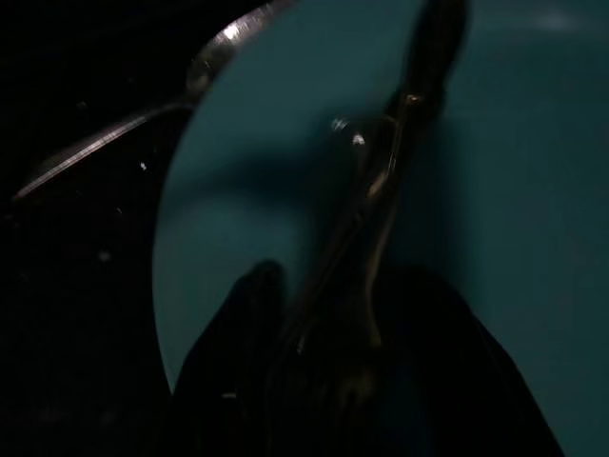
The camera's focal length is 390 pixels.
Q: Say how far the cutlery near x=390, y=182 is from the point at x=360, y=268. Answer in cm.
A: Approx. 2.5 cm
Q: Between the point at x=179, y=206 and the point at x=340, y=175, what's the distance? Answer in cm.
A: Approx. 4.8 cm
Q: Length of the straight line joining the point at x=168, y=310 and the point at x=462, y=19? Answer in cm.
A: Approx. 11.4 cm
